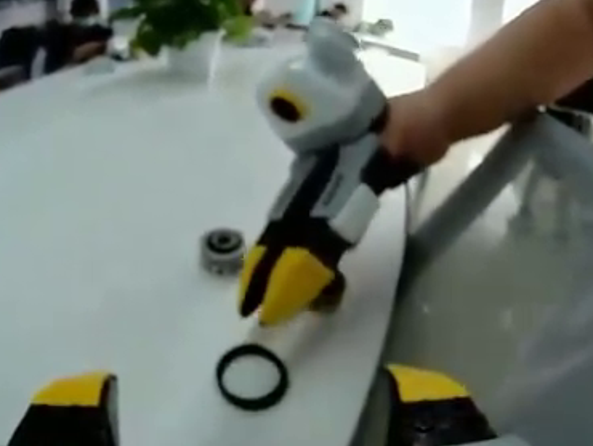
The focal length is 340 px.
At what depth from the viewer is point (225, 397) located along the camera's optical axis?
0.627ft

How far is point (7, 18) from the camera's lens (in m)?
1.42

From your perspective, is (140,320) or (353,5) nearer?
(140,320)

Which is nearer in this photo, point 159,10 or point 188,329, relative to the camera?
point 188,329

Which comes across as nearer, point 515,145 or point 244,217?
point 515,145

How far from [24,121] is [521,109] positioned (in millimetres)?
821

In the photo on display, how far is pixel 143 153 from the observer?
44.1 centimetres

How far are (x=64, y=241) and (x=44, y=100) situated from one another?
2.118ft

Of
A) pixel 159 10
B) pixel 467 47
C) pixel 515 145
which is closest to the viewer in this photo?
pixel 515 145

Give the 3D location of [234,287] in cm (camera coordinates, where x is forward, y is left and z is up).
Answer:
(26.8, 4.9, -5.2)

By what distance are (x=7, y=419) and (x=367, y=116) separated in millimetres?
313

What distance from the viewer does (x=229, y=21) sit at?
29.05 inches

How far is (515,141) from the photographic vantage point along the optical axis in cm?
26.5

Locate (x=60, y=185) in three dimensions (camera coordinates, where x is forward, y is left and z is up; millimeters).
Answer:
(349, 293, 47)

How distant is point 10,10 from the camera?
1.41m

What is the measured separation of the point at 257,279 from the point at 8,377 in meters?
0.20

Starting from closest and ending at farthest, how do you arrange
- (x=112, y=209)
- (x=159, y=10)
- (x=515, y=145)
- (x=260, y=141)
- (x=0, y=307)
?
(x=0, y=307), (x=515, y=145), (x=112, y=209), (x=260, y=141), (x=159, y=10)

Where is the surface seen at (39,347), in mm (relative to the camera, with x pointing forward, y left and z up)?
(183, 182, -93)

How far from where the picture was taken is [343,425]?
0.614ft

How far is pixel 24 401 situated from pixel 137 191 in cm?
26.5

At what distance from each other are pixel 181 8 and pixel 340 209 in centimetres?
76.4

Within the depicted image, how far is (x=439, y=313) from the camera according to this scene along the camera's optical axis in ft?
0.92

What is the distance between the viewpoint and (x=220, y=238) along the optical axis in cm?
28.6
